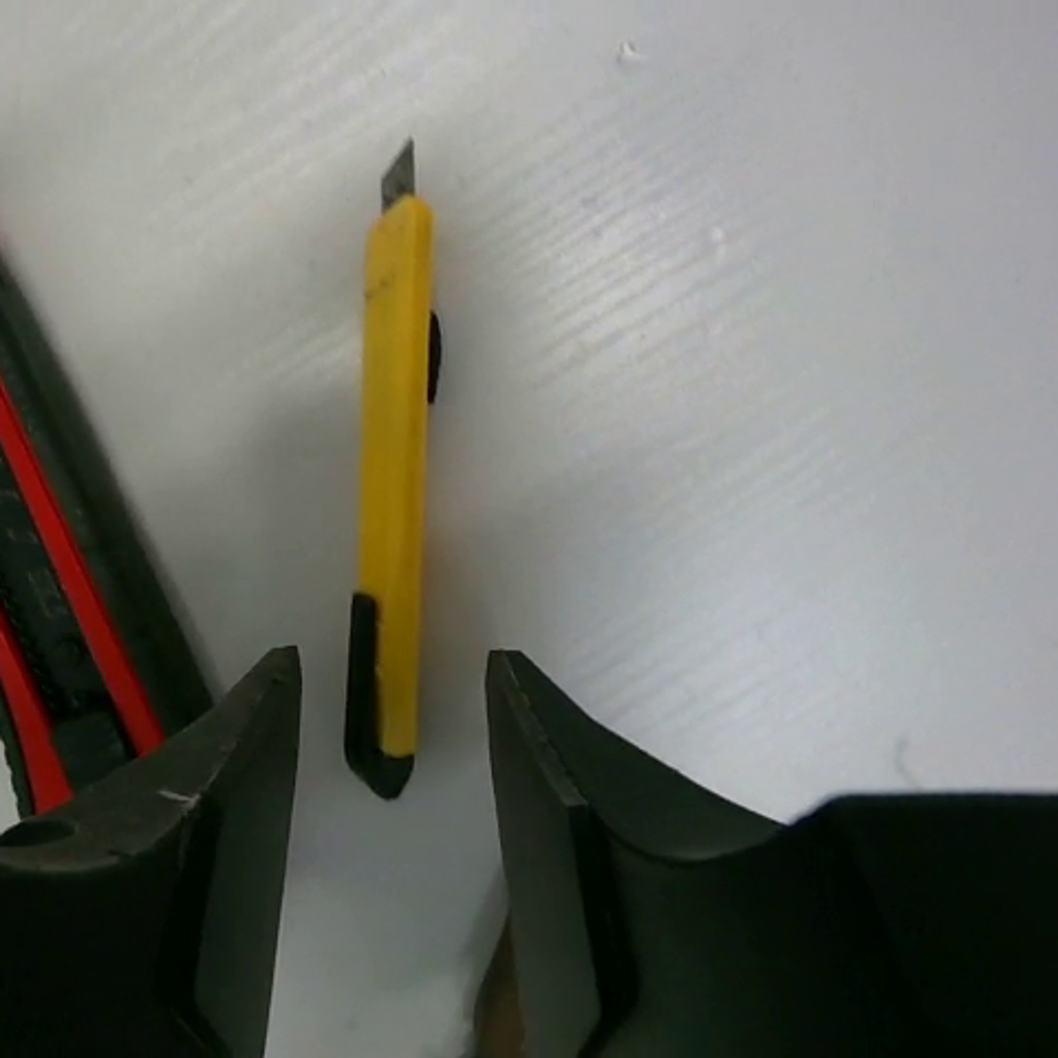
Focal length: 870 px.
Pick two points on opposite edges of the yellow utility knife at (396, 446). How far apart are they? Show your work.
Physical span ≈ 11.1 cm
Edge pixels: (381, 796), (410, 142)
Apparent span = √((410 − 381)² + (796 − 142)²) = 655 px
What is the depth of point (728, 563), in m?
0.152
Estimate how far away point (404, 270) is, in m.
0.132
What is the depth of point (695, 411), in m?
0.146
